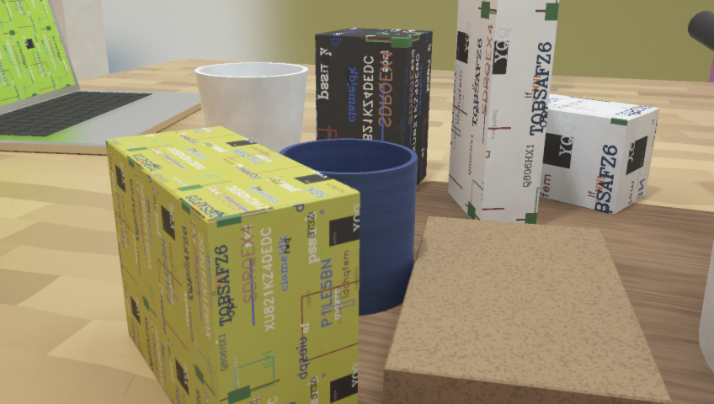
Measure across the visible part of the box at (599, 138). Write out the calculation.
Actual span ≈ 8.9 cm
Edge pixels: (590, 208), (604, 101)
Span in pixels = √((604 − 590)² + (208 − 101)²) = 108 px
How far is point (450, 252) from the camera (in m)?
0.363
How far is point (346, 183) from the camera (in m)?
0.315
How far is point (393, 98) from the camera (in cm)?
49.1
